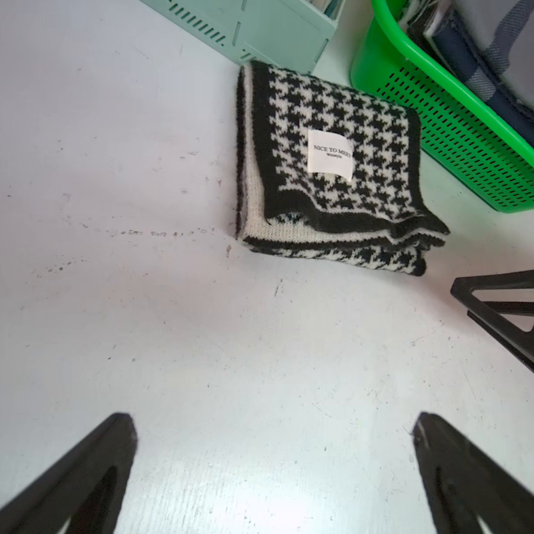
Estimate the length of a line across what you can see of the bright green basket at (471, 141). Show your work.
Actual size ≈ 29.8 cm
Edges: (368, 31), (529, 208)
Size in pixels = √((529 − 368)² + (208 − 31)²) = 239 px
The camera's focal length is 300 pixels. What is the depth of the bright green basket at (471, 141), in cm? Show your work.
Depth = focal length × actual size ÷ size in pixels = 300 × 29.8 ÷ 239 = 37.4 cm
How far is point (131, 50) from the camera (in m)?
0.285
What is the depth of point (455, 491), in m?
0.079
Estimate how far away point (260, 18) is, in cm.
27.8
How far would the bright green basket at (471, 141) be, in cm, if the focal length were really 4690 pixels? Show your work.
Depth = focal length × actual size ÷ size in pixels = 4690 × 29.8 ÷ 239 = 584.8 cm
